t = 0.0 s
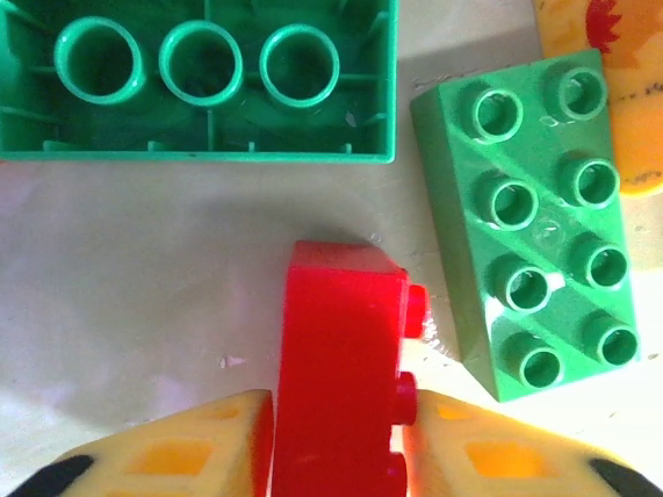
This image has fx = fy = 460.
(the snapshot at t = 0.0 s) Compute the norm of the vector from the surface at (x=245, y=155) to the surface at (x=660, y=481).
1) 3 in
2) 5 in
2
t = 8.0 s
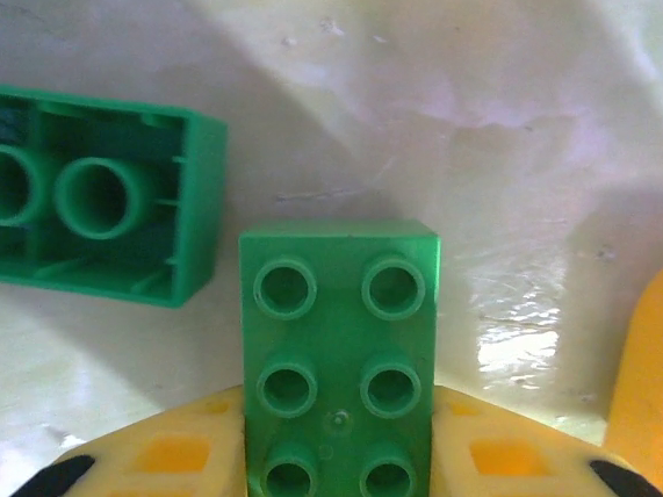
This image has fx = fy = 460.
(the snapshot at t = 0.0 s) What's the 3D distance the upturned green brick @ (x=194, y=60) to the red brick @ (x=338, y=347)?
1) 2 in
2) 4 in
1
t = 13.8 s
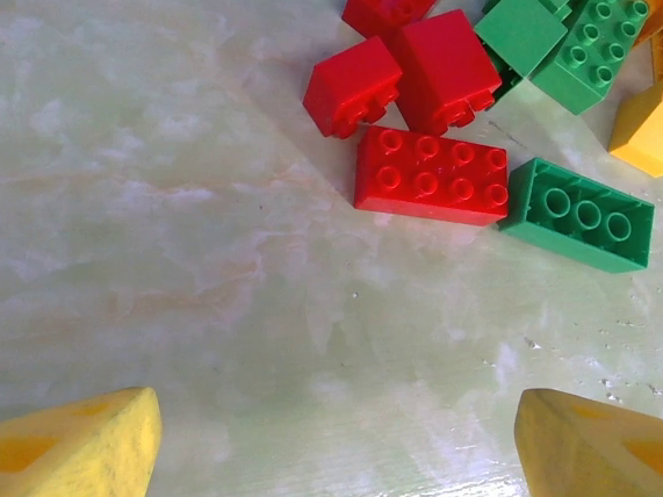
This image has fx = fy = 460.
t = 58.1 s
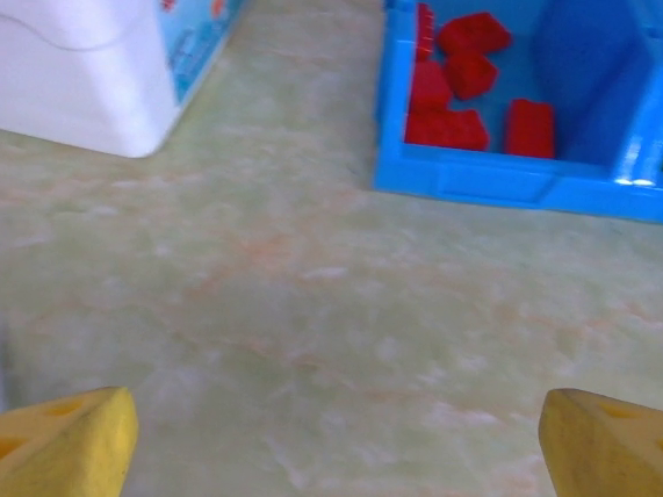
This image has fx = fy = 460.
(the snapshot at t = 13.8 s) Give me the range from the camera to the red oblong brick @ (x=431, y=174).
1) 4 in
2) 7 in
2
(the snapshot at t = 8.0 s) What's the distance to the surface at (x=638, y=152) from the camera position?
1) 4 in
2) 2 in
1
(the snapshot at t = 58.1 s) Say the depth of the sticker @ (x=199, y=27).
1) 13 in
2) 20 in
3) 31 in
1
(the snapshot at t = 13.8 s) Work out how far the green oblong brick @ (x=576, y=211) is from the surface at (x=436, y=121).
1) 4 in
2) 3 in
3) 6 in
2
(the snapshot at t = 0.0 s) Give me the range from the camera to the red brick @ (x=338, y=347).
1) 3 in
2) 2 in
1
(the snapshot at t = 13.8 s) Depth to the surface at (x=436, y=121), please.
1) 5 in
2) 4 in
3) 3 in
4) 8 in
4
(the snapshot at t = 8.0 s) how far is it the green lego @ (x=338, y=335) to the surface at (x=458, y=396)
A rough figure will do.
1 in
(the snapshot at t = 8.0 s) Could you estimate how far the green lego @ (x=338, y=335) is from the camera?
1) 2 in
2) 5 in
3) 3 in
3
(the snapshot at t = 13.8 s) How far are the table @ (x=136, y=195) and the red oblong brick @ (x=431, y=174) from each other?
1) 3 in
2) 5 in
2
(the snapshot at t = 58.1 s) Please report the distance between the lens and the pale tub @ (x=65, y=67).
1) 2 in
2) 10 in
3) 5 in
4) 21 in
2
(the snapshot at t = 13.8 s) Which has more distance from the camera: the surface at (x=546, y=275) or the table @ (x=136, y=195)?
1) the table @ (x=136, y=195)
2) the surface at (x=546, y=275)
2
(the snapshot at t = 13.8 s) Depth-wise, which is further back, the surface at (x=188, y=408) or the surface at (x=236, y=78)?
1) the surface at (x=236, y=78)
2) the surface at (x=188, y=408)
1
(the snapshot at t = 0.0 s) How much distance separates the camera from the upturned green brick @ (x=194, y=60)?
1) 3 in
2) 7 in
1
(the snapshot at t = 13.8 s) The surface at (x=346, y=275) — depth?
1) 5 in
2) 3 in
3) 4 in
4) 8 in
4
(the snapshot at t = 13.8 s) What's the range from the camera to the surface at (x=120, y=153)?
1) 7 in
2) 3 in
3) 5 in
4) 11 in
1
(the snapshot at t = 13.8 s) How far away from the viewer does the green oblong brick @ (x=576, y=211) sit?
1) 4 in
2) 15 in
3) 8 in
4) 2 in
3
